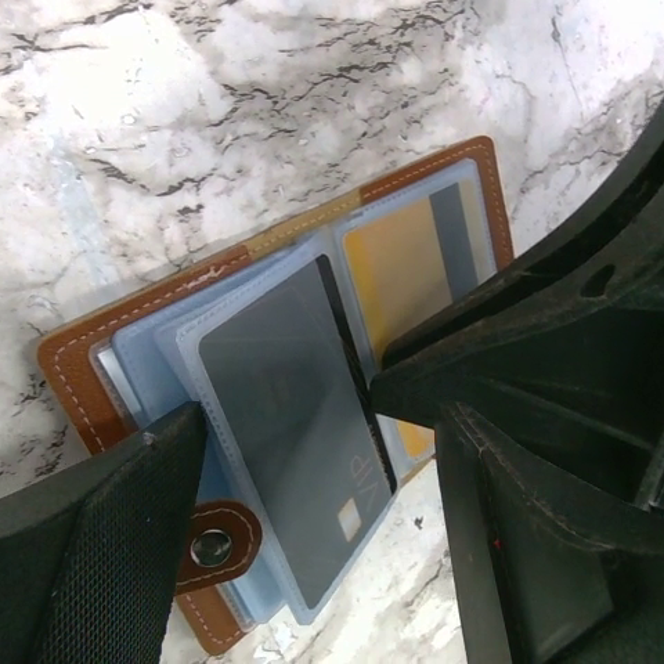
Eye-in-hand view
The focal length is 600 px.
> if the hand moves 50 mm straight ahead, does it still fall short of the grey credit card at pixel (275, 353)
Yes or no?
no
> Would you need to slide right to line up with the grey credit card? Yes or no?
no
